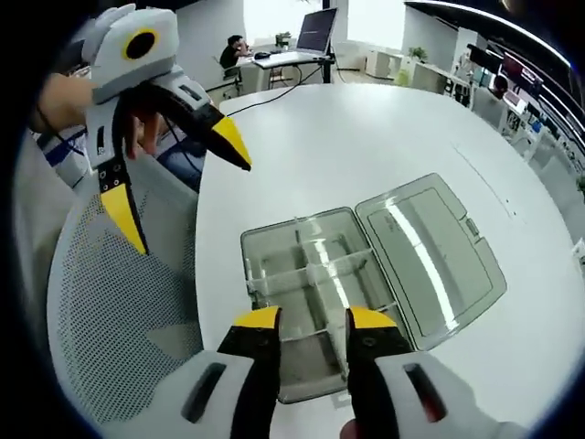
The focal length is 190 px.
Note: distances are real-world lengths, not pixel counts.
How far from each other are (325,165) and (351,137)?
111mm

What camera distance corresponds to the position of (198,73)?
2430 millimetres

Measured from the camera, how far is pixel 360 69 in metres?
3.470

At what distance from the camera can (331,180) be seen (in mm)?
288

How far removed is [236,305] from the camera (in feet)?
0.610

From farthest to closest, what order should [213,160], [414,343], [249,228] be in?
[213,160], [249,228], [414,343]

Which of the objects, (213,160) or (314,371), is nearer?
(314,371)

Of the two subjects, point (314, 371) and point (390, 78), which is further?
point (390, 78)

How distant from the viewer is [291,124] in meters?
0.398

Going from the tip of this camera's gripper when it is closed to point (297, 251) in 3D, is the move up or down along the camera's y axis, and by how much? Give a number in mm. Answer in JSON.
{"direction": "up", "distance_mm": 22}

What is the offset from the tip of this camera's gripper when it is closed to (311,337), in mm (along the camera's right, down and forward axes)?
(-7, 57, 39)

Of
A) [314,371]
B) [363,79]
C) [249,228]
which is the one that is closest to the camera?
[314,371]

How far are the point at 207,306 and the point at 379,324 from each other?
18.5cm

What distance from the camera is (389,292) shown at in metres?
0.146

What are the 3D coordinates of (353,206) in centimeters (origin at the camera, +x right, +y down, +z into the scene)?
(6.3, -2.3, 25.8)

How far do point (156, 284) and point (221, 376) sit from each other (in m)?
0.198

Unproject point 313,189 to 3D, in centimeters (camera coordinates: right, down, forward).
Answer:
(1.0, -4.8, 27.7)

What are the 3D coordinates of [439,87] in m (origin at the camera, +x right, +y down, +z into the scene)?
(2.717, -2.790, 2.510)

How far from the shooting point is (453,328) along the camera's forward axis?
0.380 feet

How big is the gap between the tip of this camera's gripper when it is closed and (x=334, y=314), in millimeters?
65

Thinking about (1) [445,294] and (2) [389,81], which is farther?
(2) [389,81]

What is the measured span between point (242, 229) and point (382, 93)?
0.696m

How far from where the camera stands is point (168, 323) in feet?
0.522

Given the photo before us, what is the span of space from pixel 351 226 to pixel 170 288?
232 millimetres

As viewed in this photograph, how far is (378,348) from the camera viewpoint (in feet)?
0.214

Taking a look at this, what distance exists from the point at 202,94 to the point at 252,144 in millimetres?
245

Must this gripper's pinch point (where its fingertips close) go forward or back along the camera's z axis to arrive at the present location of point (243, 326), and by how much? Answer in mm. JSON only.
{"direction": "back", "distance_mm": 46}
